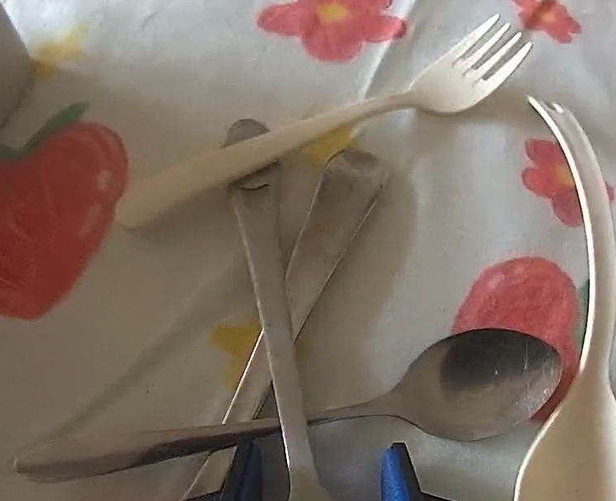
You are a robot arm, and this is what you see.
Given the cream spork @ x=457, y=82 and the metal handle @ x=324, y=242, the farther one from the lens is the cream spork.
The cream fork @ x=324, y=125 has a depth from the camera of seventeen centimetres.
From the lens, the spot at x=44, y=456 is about twelve centimetres away.
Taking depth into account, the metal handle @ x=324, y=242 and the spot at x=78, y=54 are fourteen centimetres apart.
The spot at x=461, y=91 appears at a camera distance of seventeen centimetres.
